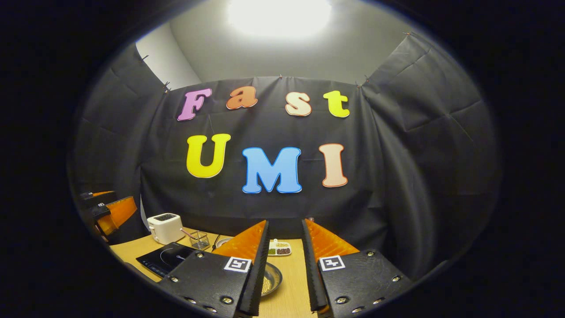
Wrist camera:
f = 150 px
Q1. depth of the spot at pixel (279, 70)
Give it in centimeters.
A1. 219.1 cm

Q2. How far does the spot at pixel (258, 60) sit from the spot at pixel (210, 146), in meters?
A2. 2.242 m

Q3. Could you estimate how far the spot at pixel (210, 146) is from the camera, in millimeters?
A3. 862 mm

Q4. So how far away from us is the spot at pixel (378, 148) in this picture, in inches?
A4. 33.4 in

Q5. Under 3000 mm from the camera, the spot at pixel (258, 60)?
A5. yes

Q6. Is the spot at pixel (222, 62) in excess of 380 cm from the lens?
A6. no

